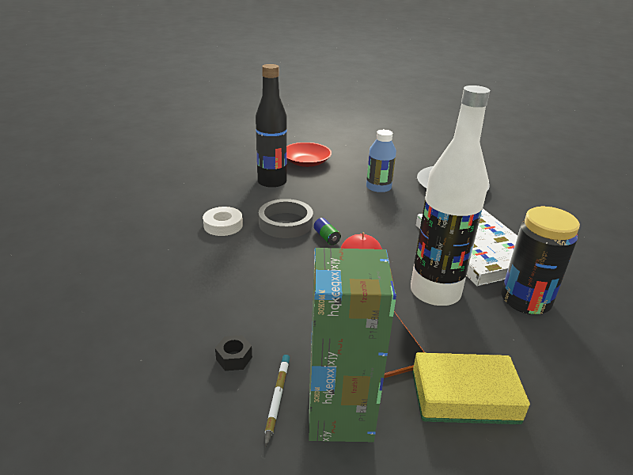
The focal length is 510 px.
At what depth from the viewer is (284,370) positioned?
60.7 centimetres

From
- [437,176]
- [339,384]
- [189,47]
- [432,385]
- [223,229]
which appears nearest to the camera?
[339,384]

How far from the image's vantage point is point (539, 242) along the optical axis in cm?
65.8

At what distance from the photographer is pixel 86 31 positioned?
218.6 centimetres

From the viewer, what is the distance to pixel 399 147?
1.218 meters

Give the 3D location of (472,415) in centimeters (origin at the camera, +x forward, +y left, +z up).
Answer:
(55.5, -17.1, -19.4)

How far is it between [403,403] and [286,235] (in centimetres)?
37.3

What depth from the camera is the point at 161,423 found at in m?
0.550

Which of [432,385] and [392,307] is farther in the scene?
[432,385]

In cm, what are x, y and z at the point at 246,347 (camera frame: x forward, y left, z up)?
(62.0, 8.6, -13.5)

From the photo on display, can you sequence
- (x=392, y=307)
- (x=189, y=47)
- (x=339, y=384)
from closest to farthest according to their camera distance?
(x=392, y=307) → (x=339, y=384) → (x=189, y=47)

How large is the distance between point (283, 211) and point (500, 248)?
38.2 cm

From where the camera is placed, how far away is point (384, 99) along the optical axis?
152.9 centimetres

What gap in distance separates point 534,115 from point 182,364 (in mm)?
1252

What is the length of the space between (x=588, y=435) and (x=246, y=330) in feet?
1.374

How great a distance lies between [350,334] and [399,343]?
0.219 meters

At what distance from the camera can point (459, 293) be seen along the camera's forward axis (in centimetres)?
73.2

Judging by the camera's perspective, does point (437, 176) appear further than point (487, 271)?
No

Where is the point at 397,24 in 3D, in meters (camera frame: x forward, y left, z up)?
(2.570, -0.411, 1.080)

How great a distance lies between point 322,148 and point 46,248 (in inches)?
23.62

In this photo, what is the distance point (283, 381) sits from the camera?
0.595m

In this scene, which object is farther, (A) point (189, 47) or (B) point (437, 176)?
(A) point (189, 47)

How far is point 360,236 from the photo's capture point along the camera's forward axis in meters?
0.767
